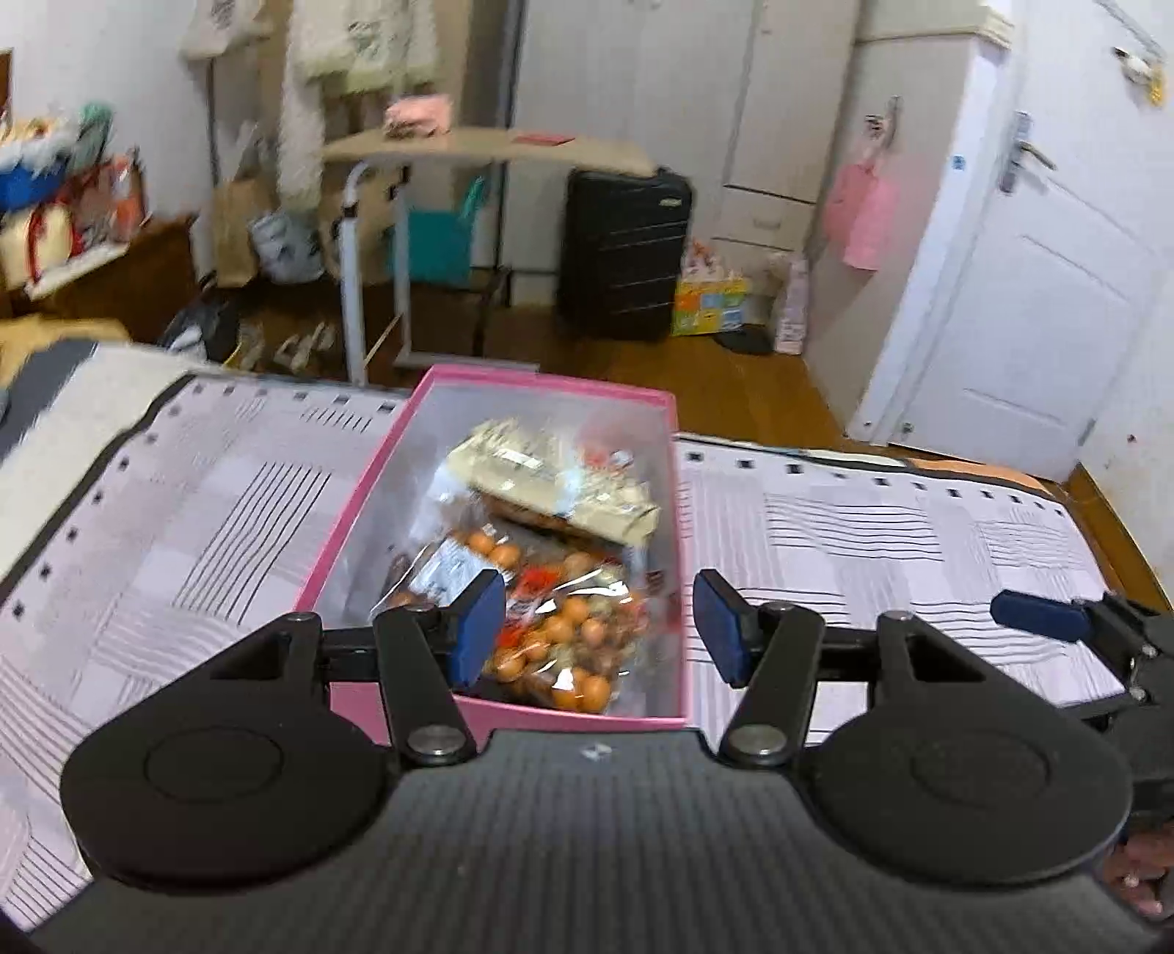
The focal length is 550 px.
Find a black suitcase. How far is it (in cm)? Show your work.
Pixel: (624, 254)
Edge pixels: (560, 246), (681, 258)
Span in pixels = √((681 - 560)² + (258 - 246)²) = 122 px
Physical span ≈ 35.2 cm
Distance from the camera = focal length · physical span / span in pixels = 550 · 35.2 / 122 = 158.7 cm
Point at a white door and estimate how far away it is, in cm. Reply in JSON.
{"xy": [1028, 294], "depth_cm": 109.9}
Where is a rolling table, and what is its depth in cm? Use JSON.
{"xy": [485, 147], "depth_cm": 81.0}
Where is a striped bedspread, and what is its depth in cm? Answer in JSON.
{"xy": [881, 544], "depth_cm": 48.6}
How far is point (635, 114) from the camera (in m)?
1.42
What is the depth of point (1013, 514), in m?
0.54
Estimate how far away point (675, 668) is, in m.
0.26
